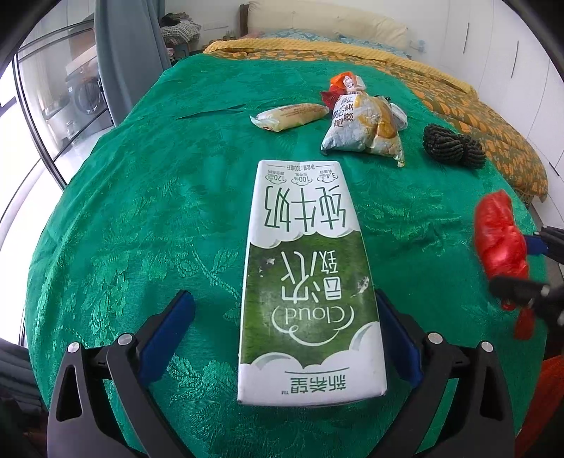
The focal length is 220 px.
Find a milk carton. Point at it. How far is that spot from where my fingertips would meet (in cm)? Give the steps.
Where the fingertips would meet: at (280, 292), depth ≈ 13.1 cm
Milk carton: at (306, 282), depth ≈ 7.5 cm
Ahead = object depth − fingertip depth = 7.5 − 13.1 = -5.6 cm
Right of the fingertips ≈ 0.9 cm
Down from the fingertips ≈ -1.8 cm
Straight-line distance = √(ahead² + right² + down²) = √((-5.6)² + 0.9² + (-1.8)²) = 6.0 cm
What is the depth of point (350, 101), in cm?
16.6
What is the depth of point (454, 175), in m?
0.188
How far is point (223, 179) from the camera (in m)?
0.166
